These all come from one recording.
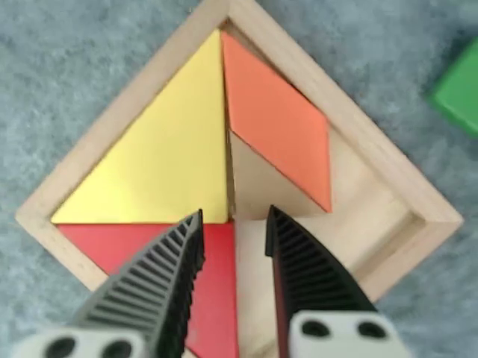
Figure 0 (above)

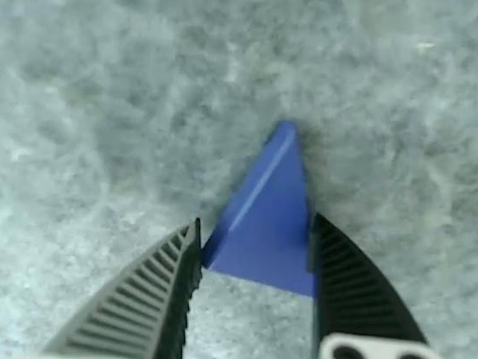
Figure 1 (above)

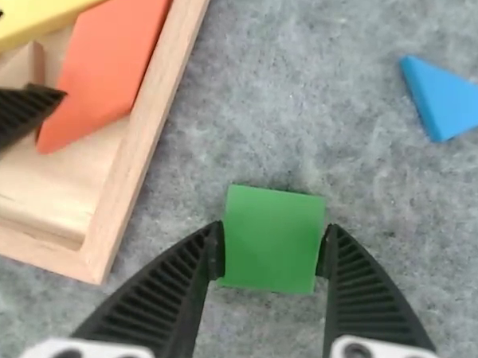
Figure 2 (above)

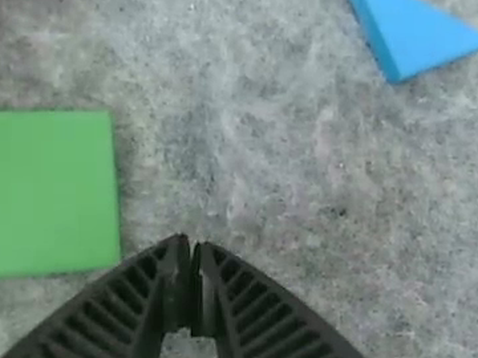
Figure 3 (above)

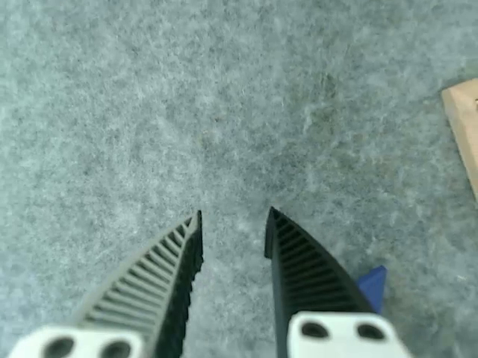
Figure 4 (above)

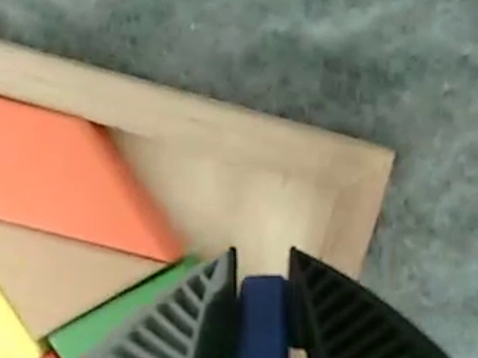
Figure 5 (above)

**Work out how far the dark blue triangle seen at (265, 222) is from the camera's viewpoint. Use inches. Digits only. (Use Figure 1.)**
4.2

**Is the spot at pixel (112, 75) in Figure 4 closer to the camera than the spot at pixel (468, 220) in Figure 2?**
No

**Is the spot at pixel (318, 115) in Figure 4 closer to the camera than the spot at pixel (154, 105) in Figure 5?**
No

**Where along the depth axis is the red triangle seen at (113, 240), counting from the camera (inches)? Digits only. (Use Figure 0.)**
4.9

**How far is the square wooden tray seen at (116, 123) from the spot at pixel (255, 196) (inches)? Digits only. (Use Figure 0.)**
2.2

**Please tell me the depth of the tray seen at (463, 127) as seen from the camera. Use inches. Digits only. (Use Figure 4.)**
6.1

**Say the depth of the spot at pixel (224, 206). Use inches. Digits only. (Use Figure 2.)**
5.5

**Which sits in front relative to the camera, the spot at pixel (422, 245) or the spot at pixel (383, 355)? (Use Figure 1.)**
spot at pixel (383, 355)

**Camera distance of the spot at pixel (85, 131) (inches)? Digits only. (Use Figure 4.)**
6.7

